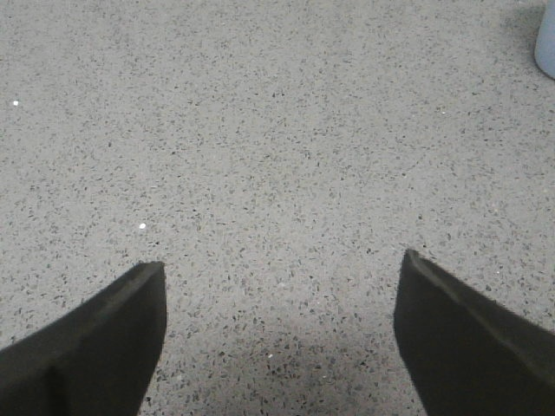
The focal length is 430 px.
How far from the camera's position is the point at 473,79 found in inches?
13.01

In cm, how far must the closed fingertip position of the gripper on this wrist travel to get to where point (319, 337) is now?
13.1

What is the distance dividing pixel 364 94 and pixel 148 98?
167 millimetres

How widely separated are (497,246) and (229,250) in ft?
0.532

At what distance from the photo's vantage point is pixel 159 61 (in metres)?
0.357

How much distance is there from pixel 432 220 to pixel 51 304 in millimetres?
235

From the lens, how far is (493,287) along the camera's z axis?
0.246m

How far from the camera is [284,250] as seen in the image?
0.263 m

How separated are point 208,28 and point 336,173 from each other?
18.5 centimetres

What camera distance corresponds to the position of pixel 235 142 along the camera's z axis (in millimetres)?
309

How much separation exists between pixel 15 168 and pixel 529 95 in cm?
37.6

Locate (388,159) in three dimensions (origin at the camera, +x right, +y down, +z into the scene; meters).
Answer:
(0.076, -0.022, 0.296)

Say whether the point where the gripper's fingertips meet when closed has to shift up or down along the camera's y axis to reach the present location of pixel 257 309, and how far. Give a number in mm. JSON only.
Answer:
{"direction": "down", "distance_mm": 35}

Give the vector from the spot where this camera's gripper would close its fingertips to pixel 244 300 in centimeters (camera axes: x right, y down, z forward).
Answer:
(-1.9, 3.1, 13.2)

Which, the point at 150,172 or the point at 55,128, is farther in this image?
the point at 55,128

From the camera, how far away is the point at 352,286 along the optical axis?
0.820ft

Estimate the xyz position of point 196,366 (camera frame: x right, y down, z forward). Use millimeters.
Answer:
(-44, 94, 231)

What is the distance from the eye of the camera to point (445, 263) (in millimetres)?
255

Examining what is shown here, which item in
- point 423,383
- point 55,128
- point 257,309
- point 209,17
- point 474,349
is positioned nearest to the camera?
point 474,349

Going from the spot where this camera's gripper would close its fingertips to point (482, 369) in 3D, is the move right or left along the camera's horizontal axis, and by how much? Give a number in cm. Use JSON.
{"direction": "right", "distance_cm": 3.5}

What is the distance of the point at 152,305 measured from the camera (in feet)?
0.346

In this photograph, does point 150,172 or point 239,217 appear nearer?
point 239,217

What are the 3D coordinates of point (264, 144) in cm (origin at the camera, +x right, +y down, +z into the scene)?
(-1.0, -3.3, 30.7)

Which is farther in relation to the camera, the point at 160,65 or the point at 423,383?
the point at 160,65

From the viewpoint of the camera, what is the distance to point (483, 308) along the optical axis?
84 millimetres

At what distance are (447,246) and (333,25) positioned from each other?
0.215 metres

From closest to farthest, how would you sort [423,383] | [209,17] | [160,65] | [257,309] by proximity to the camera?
[423,383], [257,309], [160,65], [209,17]
